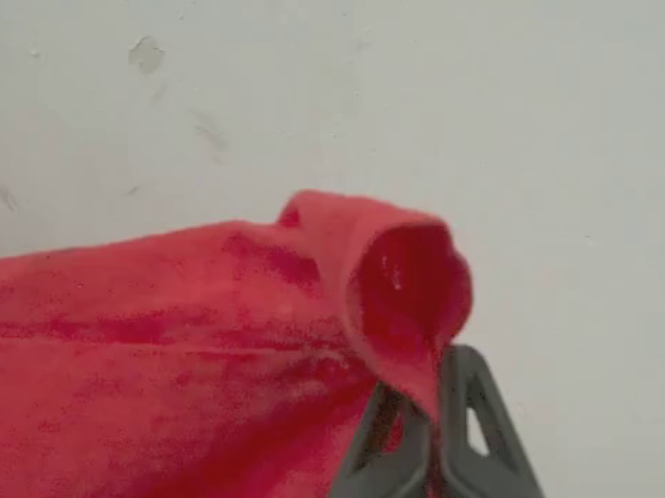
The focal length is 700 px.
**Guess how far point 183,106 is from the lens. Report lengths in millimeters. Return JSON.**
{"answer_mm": 358}

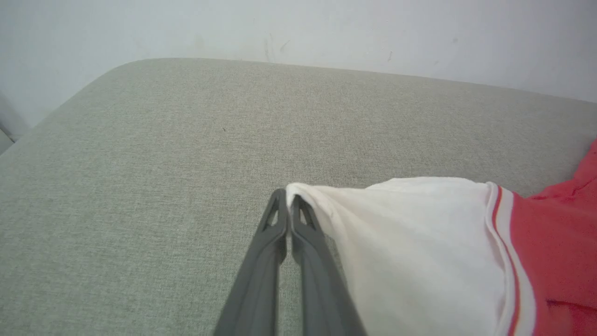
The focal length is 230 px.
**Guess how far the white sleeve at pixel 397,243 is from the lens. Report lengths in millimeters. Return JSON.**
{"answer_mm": 132}

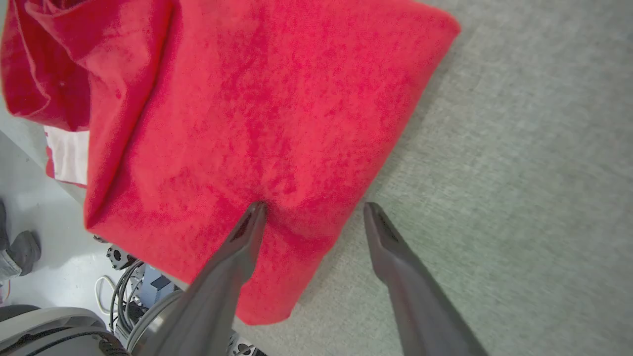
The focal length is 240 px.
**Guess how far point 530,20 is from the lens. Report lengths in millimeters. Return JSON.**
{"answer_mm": 80}

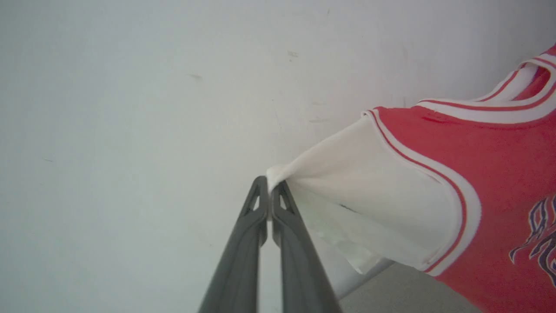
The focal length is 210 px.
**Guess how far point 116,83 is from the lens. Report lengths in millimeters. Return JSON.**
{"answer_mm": 260}

